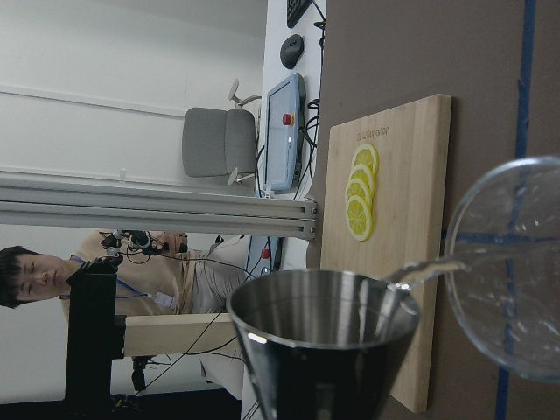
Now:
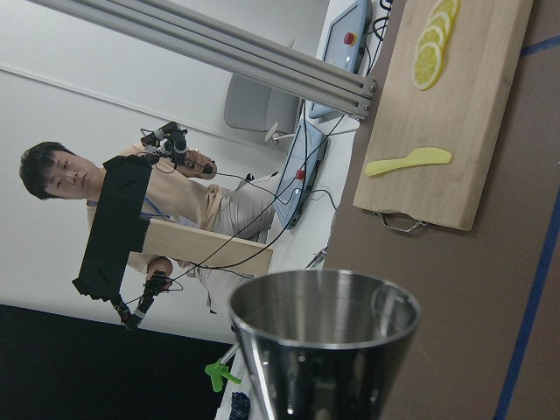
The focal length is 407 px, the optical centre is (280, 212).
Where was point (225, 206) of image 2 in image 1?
[200, 272]
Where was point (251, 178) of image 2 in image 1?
[221, 240]
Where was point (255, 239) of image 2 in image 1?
hidden
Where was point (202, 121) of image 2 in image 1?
[162, 175]
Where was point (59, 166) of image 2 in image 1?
[26, 271]
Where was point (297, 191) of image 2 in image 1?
[266, 269]
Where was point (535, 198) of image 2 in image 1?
[477, 402]
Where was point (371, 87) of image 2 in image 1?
[312, 209]
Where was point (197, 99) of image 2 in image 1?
[153, 154]
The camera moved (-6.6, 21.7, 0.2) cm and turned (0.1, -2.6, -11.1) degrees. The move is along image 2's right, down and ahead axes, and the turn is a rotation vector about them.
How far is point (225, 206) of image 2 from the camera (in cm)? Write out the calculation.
Same point in image 1: (200, 272)
Lens distortion: small
Without the rotation = (200, 272) rotated by (-0.1, 2.6, 11.1) degrees = (209, 258)
Disparity in y = 258 - 206 = 52 px
Pixels from centre = 258 - 212 = 46 px
Depth = (focal length · move down - pixels from centre · move ahead) / disparity = (407 · 21.7 - 46 · 0.2) / 52 = (8831.9 - 9.2) / 52 = 8822.7 / 52 = 169.7 cm
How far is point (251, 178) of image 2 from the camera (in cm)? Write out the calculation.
Same point in image 1: (221, 240)
Lens distortion: small
Without the rotation = (221, 240) rotated by (-0.1, 2.6, 11.1) degrees = (235, 231)
Disparity in y = 231 - 178 = 53 px
Pixels from centre = 231 - 212 = 19 px
Depth = (focal length · move down - pixels from centre · move ahead) / disparity = (407 · 21.7 - 19 · 0.2) / 53 = (8831.9 - 3.8) / 53 = 8828.1 / 53 = 166.6 cm
